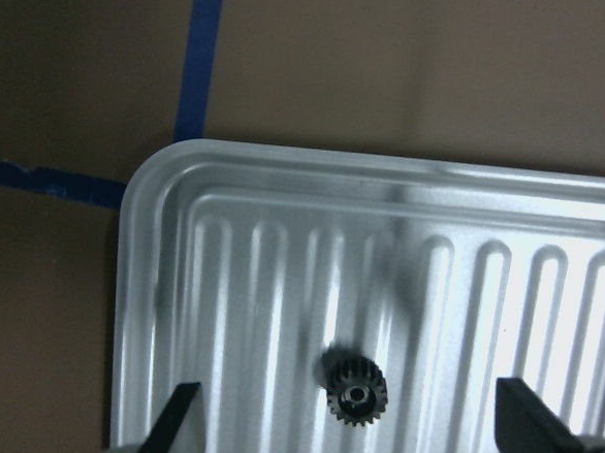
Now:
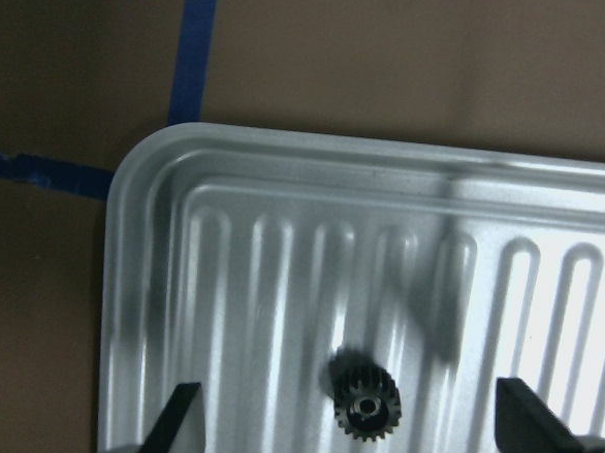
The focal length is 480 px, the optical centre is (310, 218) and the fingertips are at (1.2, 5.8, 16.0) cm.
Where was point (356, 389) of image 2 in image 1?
[346, 379]
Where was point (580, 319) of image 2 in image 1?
[549, 314]
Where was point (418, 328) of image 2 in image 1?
[402, 323]
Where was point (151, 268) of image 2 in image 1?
[159, 271]
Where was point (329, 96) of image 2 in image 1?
[319, 114]
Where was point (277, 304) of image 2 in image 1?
[274, 303]
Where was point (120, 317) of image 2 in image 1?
[131, 315]
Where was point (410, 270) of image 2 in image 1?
[395, 270]
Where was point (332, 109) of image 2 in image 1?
[323, 126]
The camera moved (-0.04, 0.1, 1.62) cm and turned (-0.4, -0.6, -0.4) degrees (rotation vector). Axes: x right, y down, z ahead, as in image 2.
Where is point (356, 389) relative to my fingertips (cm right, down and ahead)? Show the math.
In image 1: (346, 379)
Lens distortion: small
With the camera's turn undone = (346, 379) rotated by (0.4, 0.6, 0.4) degrees = (350, 376)
Disparity in y = 376 − 389 = -13 px
Pixels from centre = 376 − 218 = 158 px
Depth = (focal length × move down − pixels from centre × move ahead) ÷ disparity = (480 × 0.1 − 158 × 1.62) ÷ (-13) = (48 − 255.96) ÷ (-13) = -207.96 ÷ (-13) = 16.0 cm
Right of the camera = (x − centre x) × depth ÷ focal length = (356 − 310) × 16.0 ÷ 480 = 1.5 cm
Down from the camera = (y − centre y) × depth ÷ focal length = (389 − 218) × 16.0 ÷ 480 = 5.7 cm
Offset = (right, down, depth) − fingertips = (1.5, 5.7, 16.0) − (1.2, 5.8, 16.0) = (0.3, -0.1, 0.0) cm
Between the fingers? yes
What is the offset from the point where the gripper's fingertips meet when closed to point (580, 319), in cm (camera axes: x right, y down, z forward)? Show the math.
In image 1: (549, 314)
Lens distortion: small
With the camera's turn undone = (549, 314) rotated by (0.4, 0.6, 0.4) degrees = (554, 313)
Disparity in x = 554 − 580 = -26 px
Pixels from centre = 554 − 310 = 244 px
Depth = (focal length × move right − pixels from centre × move ahead) ÷ disparity = (480 × (-0.04) − 244 × 1.62) ÷ (-26) = (-19.2 − 395.28) ÷ (-26) = -414.48 ÷ (-26) = 15.9 cm
Right of the camera = (x − centre x) × depth ÷ focal length = (580 − 310) × 15.9 ÷ 480 = 8.9 cm
Down from the camera = (y − centre y) × depth ÷ focal length = (319 − 218) × 15.9 ÷ 480 = 3.3 cm
Offset = (right, down, depth) − fingertips = (8.9, 3.3, 15.9) − (1.2, 5.8, 16.0) = (7.7, -2.5, -0.1) cm
Between the fingers? no
